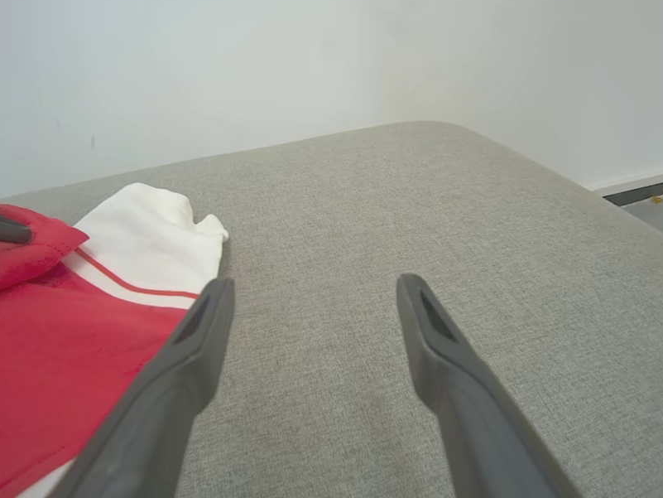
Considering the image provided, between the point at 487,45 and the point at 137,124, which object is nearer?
the point at 137,124

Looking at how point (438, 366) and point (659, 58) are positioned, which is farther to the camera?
point (659, 58)

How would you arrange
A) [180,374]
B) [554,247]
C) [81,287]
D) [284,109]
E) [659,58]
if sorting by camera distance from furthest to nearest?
[659,58] → [284,109] → [554,247] → [81,287] → [180,374]

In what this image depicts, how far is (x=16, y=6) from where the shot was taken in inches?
20.25

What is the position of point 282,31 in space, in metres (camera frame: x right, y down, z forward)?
(-0.071, -0.315, 0.611)

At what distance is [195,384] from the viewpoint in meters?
0.082

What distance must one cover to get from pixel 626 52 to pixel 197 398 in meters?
0.976

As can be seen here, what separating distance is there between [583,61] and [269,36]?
567mm

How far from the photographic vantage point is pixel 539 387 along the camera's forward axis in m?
0.197

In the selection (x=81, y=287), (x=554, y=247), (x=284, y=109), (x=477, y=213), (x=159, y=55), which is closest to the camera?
(x=81, y=287)

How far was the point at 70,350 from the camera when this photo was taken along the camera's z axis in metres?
0.194

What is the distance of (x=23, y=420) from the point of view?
165 millimetres

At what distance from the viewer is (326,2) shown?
608mm

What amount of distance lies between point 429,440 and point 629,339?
130mm

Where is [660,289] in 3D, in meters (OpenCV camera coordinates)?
(0.204, 0.025, 0.247)

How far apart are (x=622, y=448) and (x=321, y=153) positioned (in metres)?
0.368

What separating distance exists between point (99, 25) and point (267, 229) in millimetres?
449

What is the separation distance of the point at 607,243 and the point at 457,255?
11.3cm

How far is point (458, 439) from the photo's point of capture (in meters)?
0.070

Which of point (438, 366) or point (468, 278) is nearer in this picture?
point (438, 366)

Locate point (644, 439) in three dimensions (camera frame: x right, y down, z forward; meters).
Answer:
(0.141, 0.085, 0.173)

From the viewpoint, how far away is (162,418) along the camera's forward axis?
6.8 centimetres

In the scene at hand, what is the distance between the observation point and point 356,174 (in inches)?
15.34
